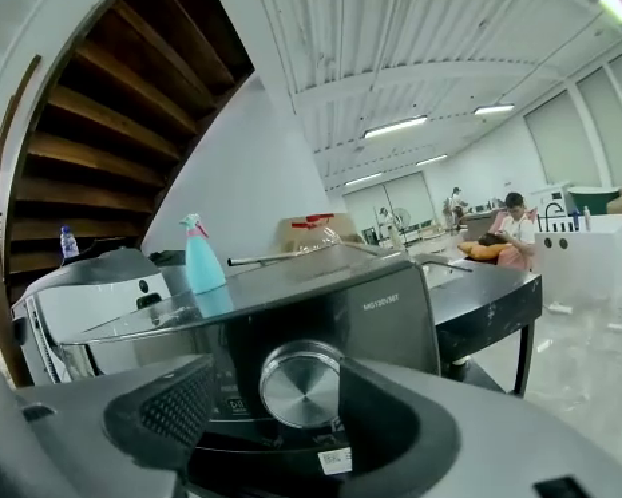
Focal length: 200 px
Where in the image do you see a dial, and how far from the camera (in centimetres)? Write 'N/A' for anything that's not in the picture. [301, 384], 11.8 cm
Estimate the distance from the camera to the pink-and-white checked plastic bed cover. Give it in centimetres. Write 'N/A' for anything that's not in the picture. N/A
From where this photo was taken, how far away is the point at [372, 347]? Give it in centimetres. 13.6 cm.
